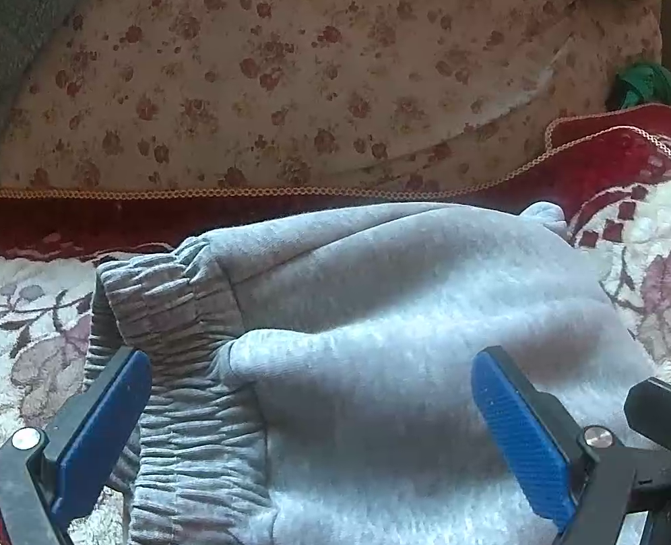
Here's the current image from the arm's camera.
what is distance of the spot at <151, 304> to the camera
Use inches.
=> 5.6 inches.
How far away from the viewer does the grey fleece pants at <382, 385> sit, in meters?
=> 0.134 meters.
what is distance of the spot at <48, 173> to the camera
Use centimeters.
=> 41.5 centimeters.
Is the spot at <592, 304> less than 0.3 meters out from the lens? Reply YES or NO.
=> YES.
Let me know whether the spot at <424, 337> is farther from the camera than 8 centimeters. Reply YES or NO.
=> YES.
